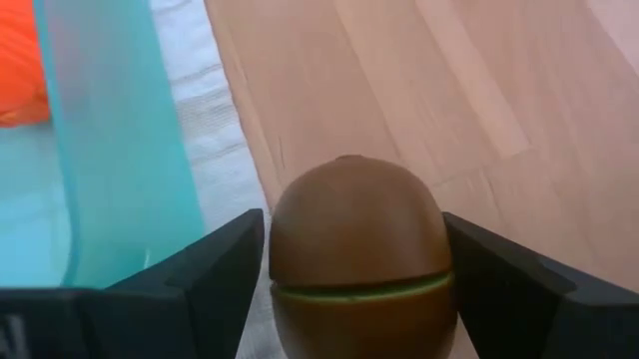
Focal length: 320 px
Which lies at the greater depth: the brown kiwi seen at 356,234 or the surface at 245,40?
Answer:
The surface at 245,40.
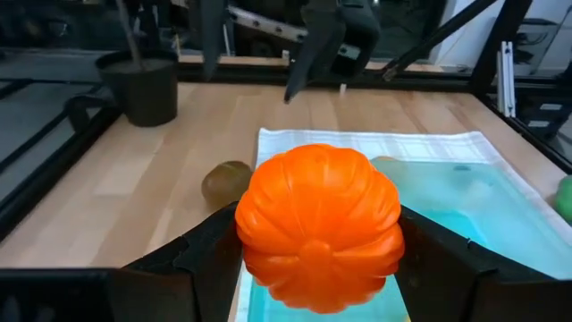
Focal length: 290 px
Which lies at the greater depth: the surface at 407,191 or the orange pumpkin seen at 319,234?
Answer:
The surface at 407,191.
